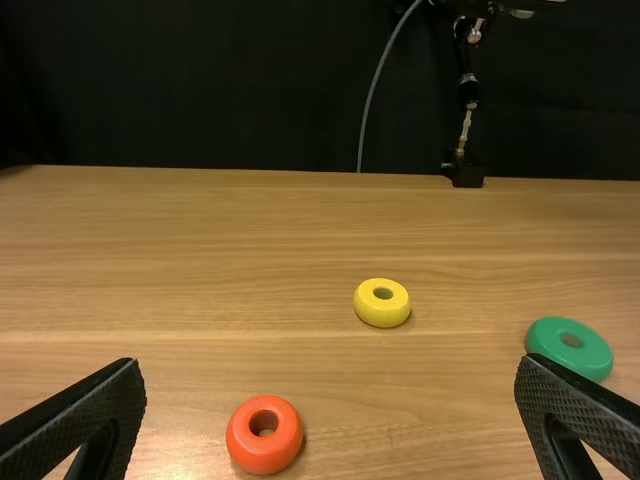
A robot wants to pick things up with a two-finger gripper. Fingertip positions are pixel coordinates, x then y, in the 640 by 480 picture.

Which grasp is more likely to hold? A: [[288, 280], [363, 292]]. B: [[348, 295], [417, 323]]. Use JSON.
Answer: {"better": "B", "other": "finger_hits_object"}

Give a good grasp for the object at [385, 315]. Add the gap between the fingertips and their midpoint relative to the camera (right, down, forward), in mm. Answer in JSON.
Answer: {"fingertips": [[340, 301], [421, 317]], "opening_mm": 69, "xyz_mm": [48, 60, 332]}

